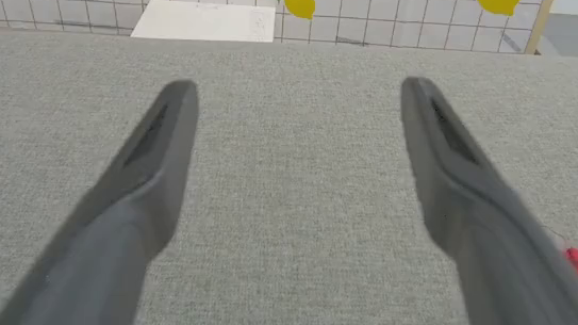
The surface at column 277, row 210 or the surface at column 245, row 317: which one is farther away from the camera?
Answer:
the surface at column 277, row 210
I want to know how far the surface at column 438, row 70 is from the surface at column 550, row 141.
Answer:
9 cm
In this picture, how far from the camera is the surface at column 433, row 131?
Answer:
10 cm
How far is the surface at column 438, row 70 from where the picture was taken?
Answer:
37 cm
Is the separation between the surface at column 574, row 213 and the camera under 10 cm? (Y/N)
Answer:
N
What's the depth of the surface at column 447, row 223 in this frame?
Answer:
9 cm
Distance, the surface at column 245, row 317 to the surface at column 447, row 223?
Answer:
14 cm
